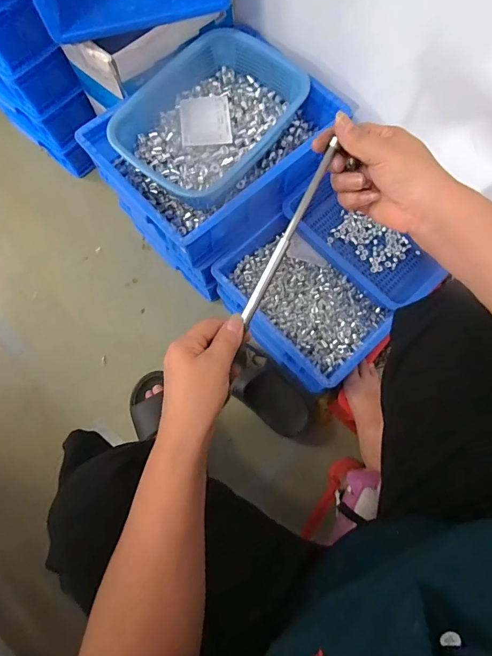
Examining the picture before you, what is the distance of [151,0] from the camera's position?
2.155ft

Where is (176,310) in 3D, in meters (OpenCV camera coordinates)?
(-0.163, -0.043, 0.939)

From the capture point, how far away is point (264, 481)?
832 millimetres

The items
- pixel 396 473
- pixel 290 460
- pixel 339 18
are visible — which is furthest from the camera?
pixel 290 460

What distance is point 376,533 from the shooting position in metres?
0.394

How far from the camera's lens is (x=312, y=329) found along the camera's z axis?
738mm

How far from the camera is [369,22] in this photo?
0.598m

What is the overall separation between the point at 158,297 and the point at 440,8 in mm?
732

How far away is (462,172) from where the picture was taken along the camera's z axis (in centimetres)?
65.9

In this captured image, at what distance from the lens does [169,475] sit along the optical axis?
324 mm

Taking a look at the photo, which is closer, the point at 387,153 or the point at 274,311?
the point at 387,153

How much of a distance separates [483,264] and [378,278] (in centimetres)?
49.5

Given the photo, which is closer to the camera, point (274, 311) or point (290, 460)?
point (274, 311)

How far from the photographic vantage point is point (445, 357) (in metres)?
0.429

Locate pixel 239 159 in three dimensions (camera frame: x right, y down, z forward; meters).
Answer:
(-0.012, -0.300, 0.690)

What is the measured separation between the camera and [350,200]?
0.380 meters

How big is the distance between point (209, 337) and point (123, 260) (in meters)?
0.655

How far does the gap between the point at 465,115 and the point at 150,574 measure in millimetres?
716

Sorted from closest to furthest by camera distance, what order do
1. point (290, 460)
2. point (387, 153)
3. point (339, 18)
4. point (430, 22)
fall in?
point (387, 153) → point (430, 22) → point (339, 18) → point (290, 460)

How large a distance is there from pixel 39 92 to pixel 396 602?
96.3 cm

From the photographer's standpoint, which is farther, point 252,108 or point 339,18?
point 252,108

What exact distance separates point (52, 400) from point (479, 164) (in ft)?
3.031

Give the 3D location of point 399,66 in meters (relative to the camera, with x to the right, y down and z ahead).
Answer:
(0.247, -0.422, 0.611)
